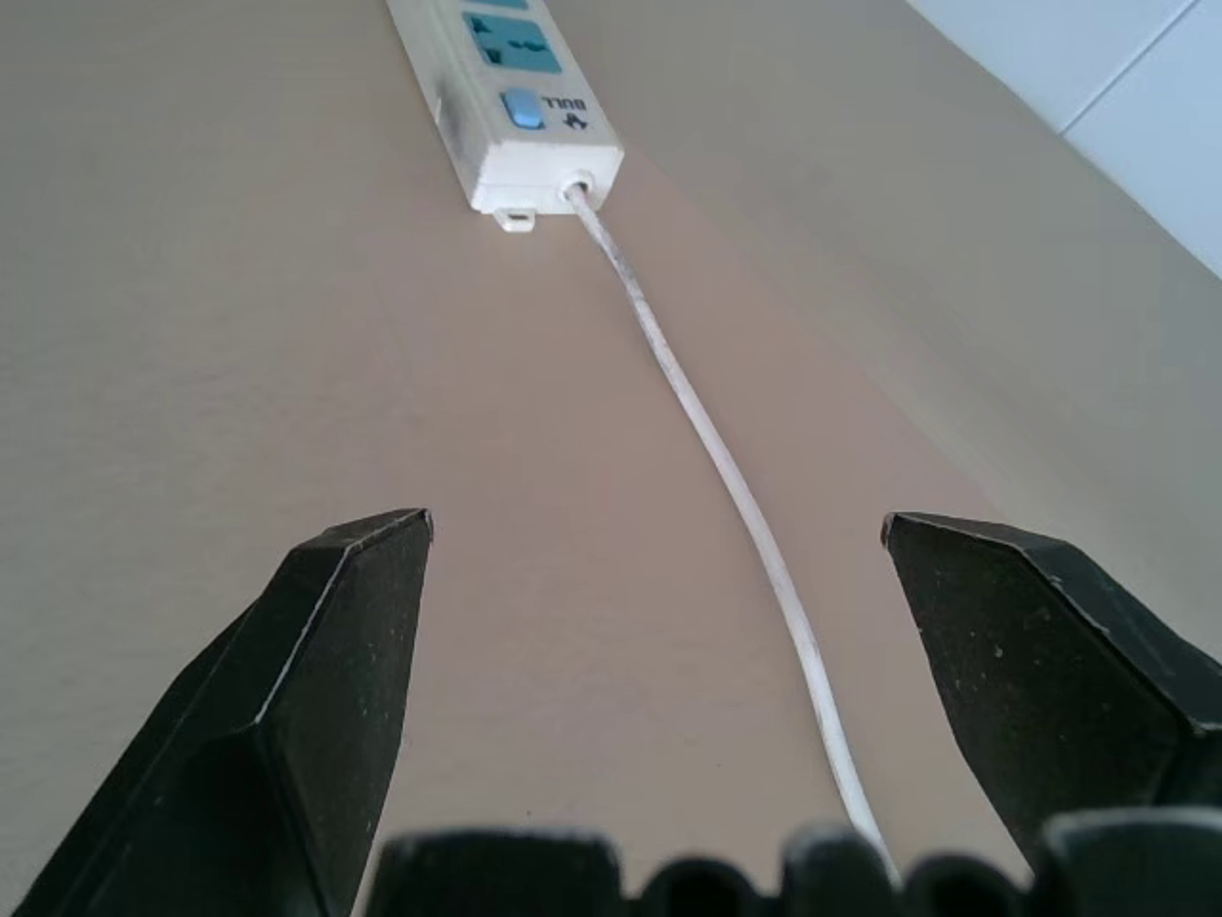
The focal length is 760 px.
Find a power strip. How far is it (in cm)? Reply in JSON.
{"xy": [516, 109], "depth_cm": 30.2}
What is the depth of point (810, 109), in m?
0.511
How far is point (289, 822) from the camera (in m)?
0.062
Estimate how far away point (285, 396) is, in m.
0.246
